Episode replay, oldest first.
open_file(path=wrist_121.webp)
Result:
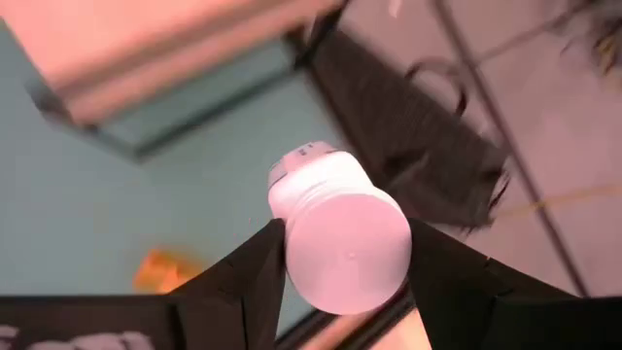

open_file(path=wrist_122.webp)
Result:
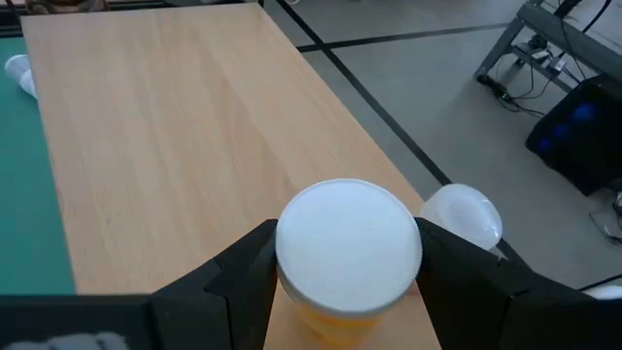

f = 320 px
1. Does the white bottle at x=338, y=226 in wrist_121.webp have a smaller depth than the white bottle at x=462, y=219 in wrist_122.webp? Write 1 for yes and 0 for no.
1
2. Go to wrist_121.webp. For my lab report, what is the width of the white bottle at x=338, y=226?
approx. 1.3 inches
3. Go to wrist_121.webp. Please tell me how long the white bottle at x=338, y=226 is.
approx. 2.6 inches
